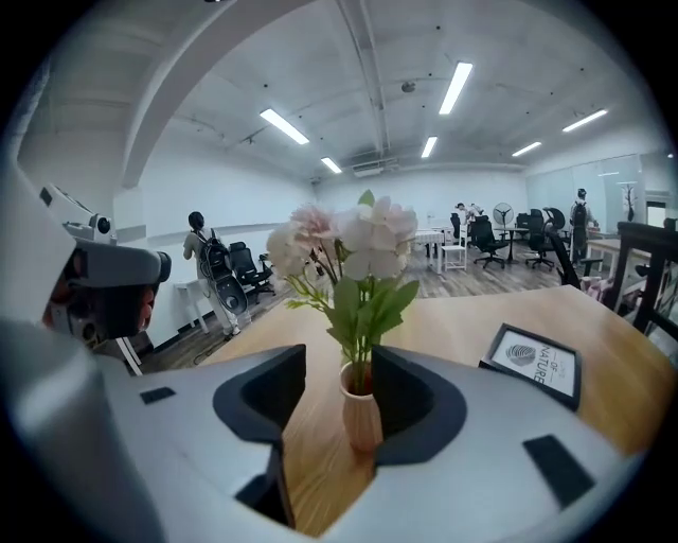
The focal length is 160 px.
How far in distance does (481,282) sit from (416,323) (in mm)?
2466

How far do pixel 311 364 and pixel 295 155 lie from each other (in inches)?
191.86

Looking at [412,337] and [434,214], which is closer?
[412,337]

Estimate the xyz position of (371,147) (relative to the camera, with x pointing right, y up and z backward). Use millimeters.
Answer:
(954, 3576, -4011)

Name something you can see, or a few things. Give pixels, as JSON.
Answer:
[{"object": "vase", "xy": [360, 408]}, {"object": "flowers", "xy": [343, 244]}]

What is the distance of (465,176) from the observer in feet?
13.09

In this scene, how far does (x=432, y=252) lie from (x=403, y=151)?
135.76 inches

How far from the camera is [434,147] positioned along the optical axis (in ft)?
12.73

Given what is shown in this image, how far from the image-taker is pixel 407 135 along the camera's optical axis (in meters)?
3.53

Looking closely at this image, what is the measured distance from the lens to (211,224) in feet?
7.70

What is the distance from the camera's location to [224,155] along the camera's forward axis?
2364 mm

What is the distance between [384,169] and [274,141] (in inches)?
133.02

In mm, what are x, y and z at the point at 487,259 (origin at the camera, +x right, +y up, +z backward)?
(2960, 186, -2486)

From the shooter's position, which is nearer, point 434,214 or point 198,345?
point 198,345

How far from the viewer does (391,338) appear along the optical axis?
13.65 inches

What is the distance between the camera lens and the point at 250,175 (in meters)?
3.07

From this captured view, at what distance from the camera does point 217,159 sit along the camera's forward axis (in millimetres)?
2264

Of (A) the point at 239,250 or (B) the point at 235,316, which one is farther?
(A) the point at 239,250
